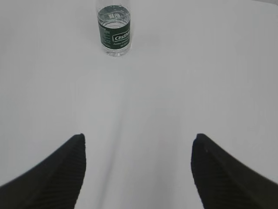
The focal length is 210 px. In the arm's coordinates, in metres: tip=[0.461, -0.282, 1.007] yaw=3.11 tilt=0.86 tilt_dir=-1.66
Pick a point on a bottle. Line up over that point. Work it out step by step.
Bottle: pixel (114, 32)
Where the gripper would land: (125, 175)
Error right in the picture: about -0.027 m
Error up in the picture: about 0.240 m
Picture right, in the arm's axes = (cos(yaw), sin(yaw)) = (cos(3.11), sin(3.11)) = (-1.000, 0.032)
Picture up, in the arm's axes = (-sin(yaw), cos(yaw)) = (-0.032, -1.000)
Move = error right * picture right + error up * picture up = -0.027 * (-1.000, 0.032) + 0.240 * (-0.032, -1.000) = (0.019, -0.241) m
New position = tip + move = (0.461, -0.282) + (0.019, -0.241) = (0.480, -0.523) m
Distance to move = sqrt(0.019^2 + (-0.241)^2) = 0.242 m
Already lined up (within 0.02 m)? 0.242 >= 0.02, so no
